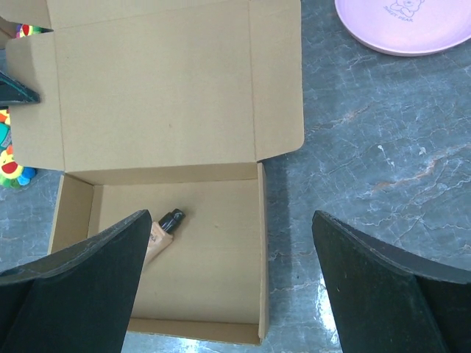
Q1. Which way, left or right, should the pink plate at (394, 27) be dragged across the image to reach the box at (169, 95)?
A1. left

Q2. To get the pink plate at (394, 27) to the box at (169, 95), which way does it have to go in the frame: down or up?
A2. down

Q3. Does the gripper overshoot the pink plate at (394, 27) with its fingertips when it advances 8.8 inches in its pointing direction? Reply YES or NO.
A3. NO

